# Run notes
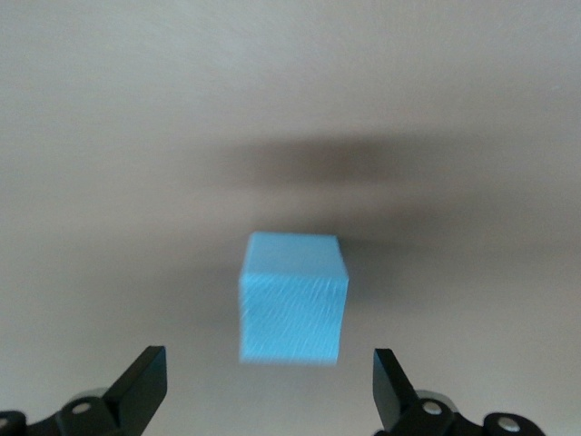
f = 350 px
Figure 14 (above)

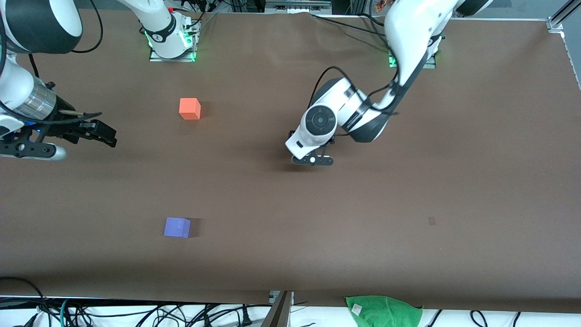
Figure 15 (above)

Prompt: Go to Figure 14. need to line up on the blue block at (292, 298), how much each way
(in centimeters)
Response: right by 1.0 centimeters, up by 1.2 centimeters

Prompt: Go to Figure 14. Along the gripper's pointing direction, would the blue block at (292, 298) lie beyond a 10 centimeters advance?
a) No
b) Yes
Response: a)

